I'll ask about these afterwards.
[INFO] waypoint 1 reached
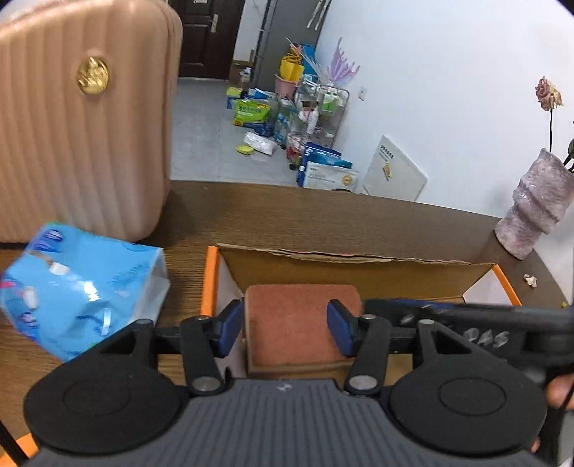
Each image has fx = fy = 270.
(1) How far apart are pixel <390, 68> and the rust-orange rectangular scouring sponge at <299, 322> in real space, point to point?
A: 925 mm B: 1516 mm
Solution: B: 1516 mm
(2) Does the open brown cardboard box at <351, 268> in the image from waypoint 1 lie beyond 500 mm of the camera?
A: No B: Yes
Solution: A: No
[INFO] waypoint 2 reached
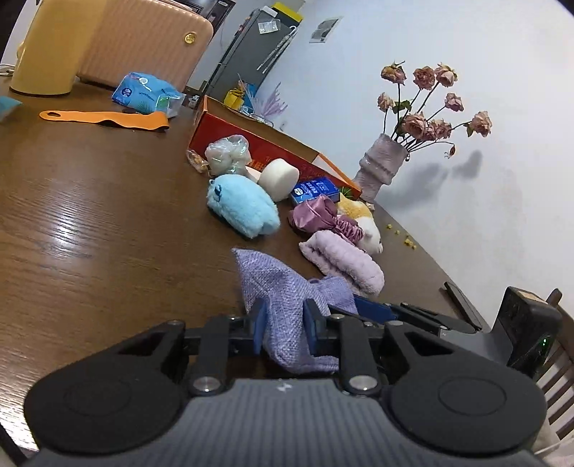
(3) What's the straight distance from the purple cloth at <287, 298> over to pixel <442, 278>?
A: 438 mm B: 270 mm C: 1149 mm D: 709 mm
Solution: D: 709 mm
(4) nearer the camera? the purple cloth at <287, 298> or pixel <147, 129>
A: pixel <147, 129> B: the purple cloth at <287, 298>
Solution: B: the purple cloth at <287, 298>
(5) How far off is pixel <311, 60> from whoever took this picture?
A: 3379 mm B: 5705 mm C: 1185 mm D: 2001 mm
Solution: D: 2001 mm
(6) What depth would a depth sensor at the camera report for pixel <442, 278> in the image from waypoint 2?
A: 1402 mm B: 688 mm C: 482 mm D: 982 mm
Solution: B: 688 mm
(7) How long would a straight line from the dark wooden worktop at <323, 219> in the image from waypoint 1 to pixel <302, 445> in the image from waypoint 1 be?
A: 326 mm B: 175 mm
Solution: A: 326 mm
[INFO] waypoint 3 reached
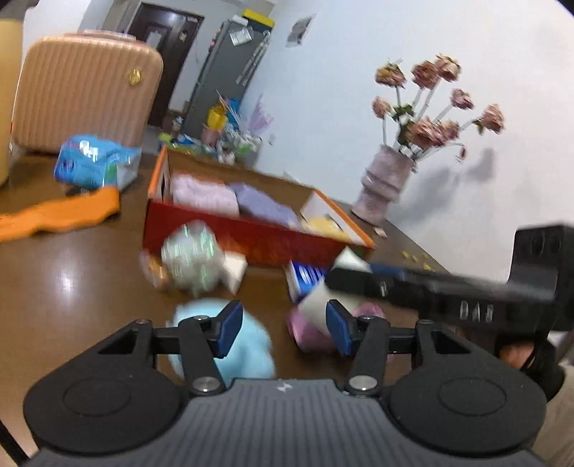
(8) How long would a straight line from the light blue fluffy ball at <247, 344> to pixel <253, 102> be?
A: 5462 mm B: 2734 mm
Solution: B: 2734 mm
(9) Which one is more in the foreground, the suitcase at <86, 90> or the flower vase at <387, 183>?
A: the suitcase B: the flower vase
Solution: A: the suitcase
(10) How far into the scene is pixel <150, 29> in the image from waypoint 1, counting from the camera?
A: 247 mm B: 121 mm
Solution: B: 121 mm
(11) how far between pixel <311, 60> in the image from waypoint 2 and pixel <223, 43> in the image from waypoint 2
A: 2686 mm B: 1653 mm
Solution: A: 2686 mm
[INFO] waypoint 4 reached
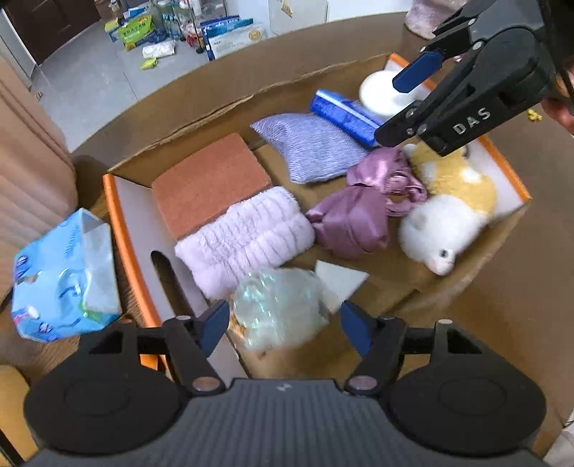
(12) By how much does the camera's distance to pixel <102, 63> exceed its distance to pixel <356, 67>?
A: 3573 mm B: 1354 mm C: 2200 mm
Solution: B: 1354 mm
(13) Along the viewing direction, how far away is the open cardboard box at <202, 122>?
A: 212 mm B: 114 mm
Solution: A: 212 mm
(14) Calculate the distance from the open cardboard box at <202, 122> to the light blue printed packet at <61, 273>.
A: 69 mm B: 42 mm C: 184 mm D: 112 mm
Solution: C: 184 mm
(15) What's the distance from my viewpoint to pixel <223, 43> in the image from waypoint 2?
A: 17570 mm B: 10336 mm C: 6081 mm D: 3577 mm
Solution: D: 3577 mm
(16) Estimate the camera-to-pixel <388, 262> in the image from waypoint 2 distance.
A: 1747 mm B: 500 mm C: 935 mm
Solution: B: 500 mm
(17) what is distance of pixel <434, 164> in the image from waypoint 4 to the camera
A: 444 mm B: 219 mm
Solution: B: 219 mm
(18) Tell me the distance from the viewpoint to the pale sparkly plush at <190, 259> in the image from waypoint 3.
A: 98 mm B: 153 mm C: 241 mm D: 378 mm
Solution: C: 241 mm
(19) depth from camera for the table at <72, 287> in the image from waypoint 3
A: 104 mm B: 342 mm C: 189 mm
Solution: C: 189 mm
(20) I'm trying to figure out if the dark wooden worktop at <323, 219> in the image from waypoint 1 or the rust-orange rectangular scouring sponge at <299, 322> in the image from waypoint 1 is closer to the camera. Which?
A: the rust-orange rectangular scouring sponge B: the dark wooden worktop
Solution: A: the rust-orange rectangular scouring sponge
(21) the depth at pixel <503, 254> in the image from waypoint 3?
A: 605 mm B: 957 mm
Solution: A: 605 mm
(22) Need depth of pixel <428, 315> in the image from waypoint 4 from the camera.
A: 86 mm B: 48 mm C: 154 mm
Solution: C: 154 mm
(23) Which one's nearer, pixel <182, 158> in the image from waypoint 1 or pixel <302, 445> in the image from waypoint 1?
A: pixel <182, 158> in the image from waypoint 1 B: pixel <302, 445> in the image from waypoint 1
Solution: B: pixel <302, 445> in the image from waypoint 1
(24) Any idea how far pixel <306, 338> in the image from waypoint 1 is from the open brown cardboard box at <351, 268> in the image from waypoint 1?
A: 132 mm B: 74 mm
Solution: B: 74 mm
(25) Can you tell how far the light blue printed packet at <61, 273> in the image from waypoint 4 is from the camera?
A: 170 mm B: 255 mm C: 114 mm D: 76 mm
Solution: A: 170 mm
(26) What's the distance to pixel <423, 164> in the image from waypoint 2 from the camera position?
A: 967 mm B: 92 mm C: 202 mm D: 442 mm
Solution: A: 967 mm
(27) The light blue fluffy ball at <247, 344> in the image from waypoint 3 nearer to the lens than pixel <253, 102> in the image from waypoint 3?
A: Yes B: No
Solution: A: Yes
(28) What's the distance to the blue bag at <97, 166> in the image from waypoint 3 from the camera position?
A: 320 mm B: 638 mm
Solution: A: 320 mm
